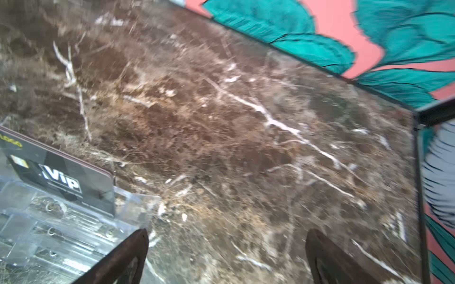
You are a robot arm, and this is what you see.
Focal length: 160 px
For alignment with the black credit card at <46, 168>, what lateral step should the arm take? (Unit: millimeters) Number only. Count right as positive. -145
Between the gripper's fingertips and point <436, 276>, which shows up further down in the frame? point <436, 276>
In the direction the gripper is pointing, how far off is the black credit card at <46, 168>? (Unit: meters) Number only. 0.043
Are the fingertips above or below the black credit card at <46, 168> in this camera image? below
